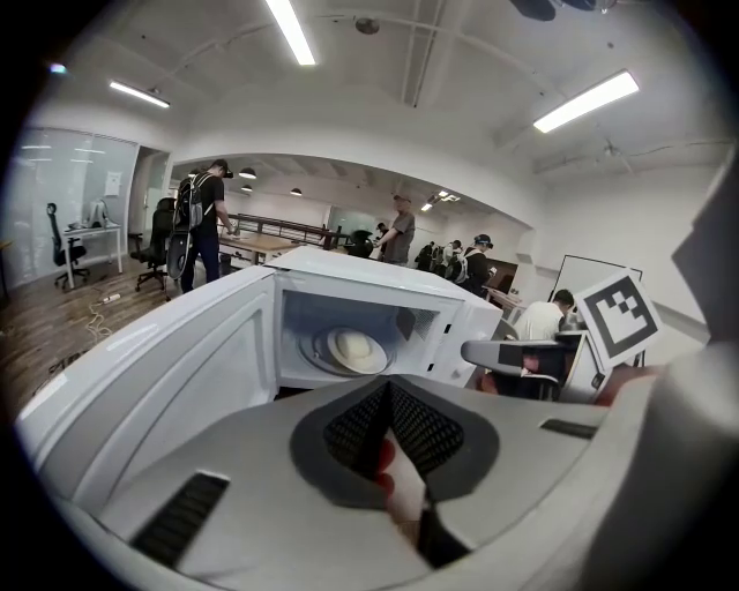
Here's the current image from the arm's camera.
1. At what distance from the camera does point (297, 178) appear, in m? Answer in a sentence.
Point (297, 178) sits about 4.01m away.
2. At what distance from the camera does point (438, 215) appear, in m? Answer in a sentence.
Point (438, 215) sits about 4.46m away.
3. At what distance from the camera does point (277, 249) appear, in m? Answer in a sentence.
Point (277, 249) sits about 1.53m away.
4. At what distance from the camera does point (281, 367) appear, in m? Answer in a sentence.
Point (281, 367) sits about 0.28m away.
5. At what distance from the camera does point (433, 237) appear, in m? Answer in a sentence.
Point (433, 237) sits about 4.67m away.
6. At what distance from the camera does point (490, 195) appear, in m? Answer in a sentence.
Point (490, 195) sits about 2.14m away.
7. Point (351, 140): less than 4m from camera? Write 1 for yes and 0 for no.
1
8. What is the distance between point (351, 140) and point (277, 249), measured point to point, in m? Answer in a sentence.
The distance is about 1.81m.
